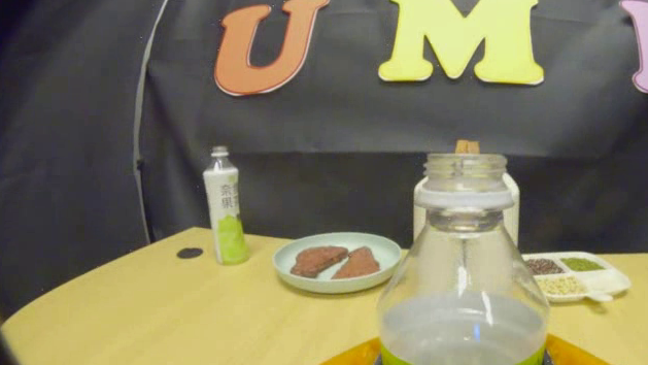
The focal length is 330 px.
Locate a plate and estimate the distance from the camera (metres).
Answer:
(337, 263), 0.520 metres

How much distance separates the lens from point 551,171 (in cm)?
52.3

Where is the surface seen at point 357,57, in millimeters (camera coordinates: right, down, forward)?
(52, -307, 672)

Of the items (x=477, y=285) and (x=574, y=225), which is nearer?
(x=477, y=285)

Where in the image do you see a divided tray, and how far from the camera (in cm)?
(581,275), 34.2 cm

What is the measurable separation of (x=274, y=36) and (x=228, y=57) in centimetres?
14.0

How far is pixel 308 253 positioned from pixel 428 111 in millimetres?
375

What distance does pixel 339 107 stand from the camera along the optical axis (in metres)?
0.683

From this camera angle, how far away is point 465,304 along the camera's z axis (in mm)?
85

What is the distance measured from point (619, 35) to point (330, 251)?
0.796m

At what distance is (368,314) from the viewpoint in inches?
14.44

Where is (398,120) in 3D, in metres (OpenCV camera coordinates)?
(0.141, -0.142, 0.637)

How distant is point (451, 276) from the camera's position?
0.091 metres

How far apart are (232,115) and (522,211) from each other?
0.701m

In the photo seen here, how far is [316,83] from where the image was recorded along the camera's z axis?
2.309 feet

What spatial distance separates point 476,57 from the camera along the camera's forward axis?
0.581 metres

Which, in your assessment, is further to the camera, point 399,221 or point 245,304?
point 399,221

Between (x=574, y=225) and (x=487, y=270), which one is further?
(x=574, y=225)

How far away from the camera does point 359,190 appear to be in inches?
26.32
